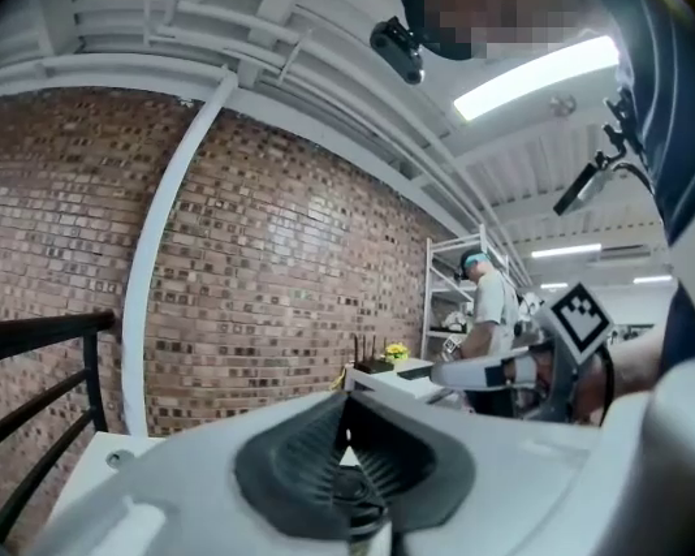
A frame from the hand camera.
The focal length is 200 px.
Looking through the camera, pixel column 259, row 259 is about 41 inches away.
Looking through the camera, pixel column 415, row 203 is about 79 inches away.
Looking through the camera, pixel column 379, row 369 is about 45 inches away.
Looking through the camera, pixel column 337, row 142 is about 57 inches away.
